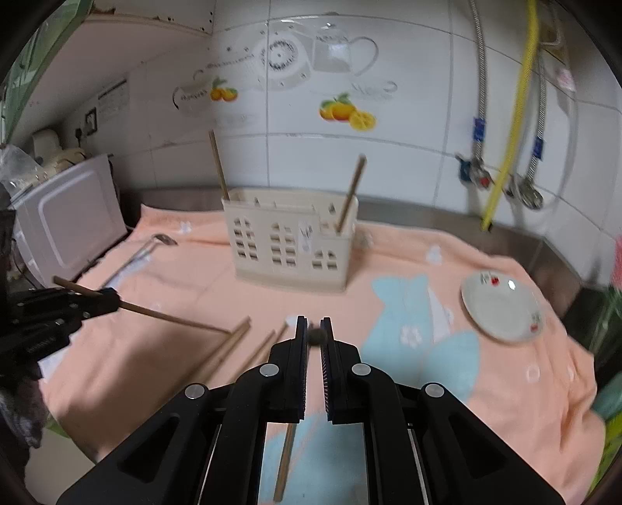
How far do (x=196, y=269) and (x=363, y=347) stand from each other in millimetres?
326

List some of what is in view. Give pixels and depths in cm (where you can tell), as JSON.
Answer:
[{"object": "white appliance", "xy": [66, 218]}, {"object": "white saucer", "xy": [502, 307], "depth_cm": 33.0}, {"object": "chopstick end-on", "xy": [171, 317], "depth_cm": 31.4}, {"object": "metal spoon", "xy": [144, 249], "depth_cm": 44.2}, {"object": "cream utensil holder", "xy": [292, 243], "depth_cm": 33.7}]

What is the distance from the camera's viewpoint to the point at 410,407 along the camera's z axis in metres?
0.06

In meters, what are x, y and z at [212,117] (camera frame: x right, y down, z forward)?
(-0.201, -0.301, 0.394)

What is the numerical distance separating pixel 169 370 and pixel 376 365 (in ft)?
0.87

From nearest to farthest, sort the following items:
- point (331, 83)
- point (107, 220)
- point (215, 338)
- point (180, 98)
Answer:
point (215, 338) → point (331, 83) → point (180, 98) → point (107, 220)

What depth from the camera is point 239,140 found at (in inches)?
16.48

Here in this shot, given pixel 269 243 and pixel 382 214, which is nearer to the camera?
pixel 269 243

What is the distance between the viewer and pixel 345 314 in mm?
347

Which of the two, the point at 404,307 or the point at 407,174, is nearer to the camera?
the point at 404,307

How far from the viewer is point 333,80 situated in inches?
12.63

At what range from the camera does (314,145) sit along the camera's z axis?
1.314ft

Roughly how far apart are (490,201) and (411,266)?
217 millimetres

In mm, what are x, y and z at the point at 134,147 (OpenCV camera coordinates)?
(-470, -315, 455)

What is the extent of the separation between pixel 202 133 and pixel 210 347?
423 millimetres

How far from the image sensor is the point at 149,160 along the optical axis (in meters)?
0.47

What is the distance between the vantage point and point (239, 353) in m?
0.28

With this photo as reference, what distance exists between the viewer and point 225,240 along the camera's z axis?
48.3 centimetres
